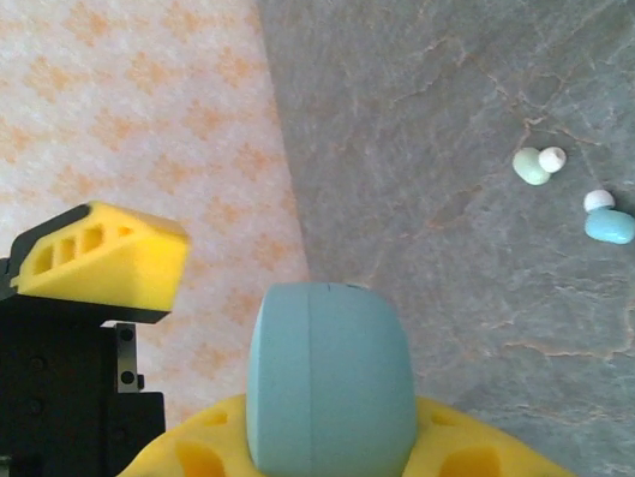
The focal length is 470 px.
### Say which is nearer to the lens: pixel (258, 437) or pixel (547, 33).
pixel (258, 437)

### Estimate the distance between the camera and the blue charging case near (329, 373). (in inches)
about 2.9 in

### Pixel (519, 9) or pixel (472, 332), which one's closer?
pixel (519, 9)

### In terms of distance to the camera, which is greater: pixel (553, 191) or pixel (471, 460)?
pixel (553, 191)

